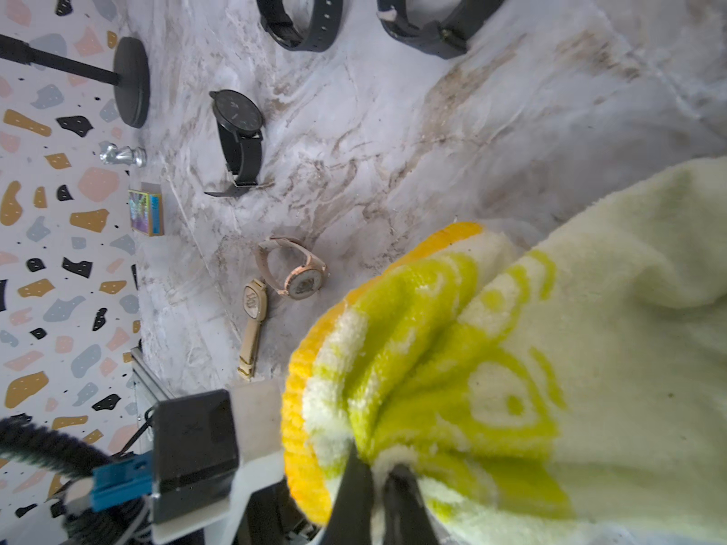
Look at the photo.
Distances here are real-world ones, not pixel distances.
(1) How far off is pixel 200,500 from pixel 87,86? No need to be exact.
Solution: 71 centimetres
(2) How far off is pixel 170,275 from pixel 251,300? No need to be exact.
Solution: 24 centimetres
(3) How far off is pixel 75,117 from pixel 703,320? No need to be exact.
Solution: 80 centimetres
(4) Is distance camera to pixel 478,24 smaller than 20 centimetres? Yes or no?
Solution: yes
